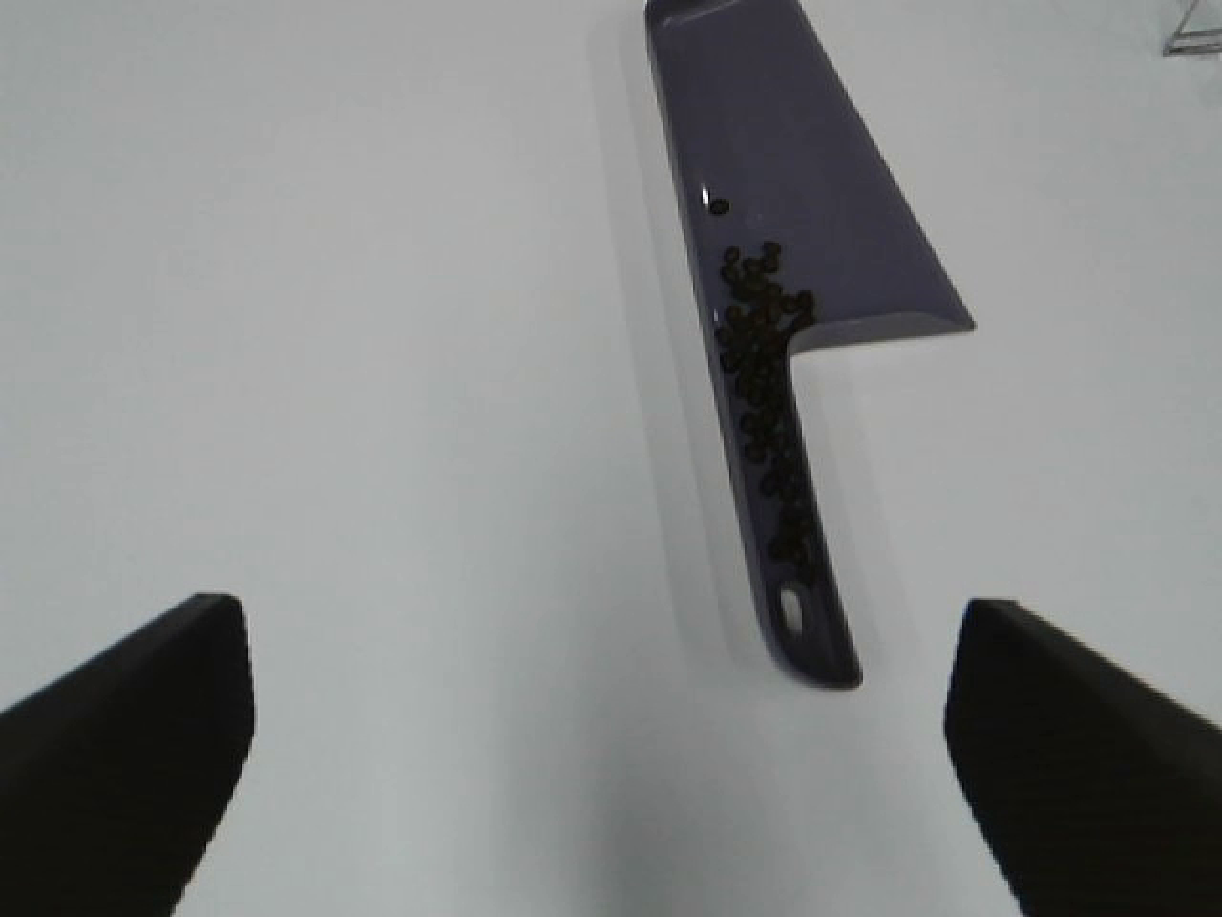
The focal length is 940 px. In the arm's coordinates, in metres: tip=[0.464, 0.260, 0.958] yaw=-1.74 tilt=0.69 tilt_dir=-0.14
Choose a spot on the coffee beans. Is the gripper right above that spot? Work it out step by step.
Coffee beans: pixel (764, 371)
Spot straight below the gripper: (603, 713)
Offset right in the picture ≈ 0.065 m
Offset up in the picture ≈ 0.136 m
Picture right, in the arm's axes = (cos(yaw), sin(yaw)) = (cos(-1.74), sin(-1.74)) = (-0.168, -0.986)
Picture up, in the arm's axes = (-sin(yaw), cos(yaw)) = (0.986, -0.168)
Move = offset right × picture right + offset up × picture up = 0.065 × (-0.168, -0.986) + 0.136 × (0.986, -0.168) = (0.123, -0.087) m
Goal = tip + move = (0.464, 0.260) + (0.123, -0.087) = (0.587, 0.173) m
Length of the move = √(0.123² + (-0.087)²) = 0.151 m
Lined up (within 0.02 m)? 0.151 ≥ 0.02, so no
